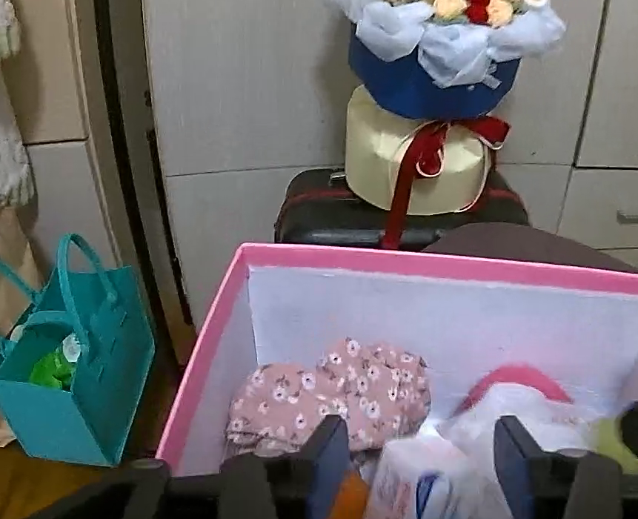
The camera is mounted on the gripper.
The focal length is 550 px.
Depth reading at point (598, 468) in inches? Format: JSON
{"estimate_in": 3.4}
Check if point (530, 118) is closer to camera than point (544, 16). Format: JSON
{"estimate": false}
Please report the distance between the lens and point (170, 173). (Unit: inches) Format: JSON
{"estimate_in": 35.1}
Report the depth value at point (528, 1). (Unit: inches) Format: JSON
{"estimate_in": 20.4}
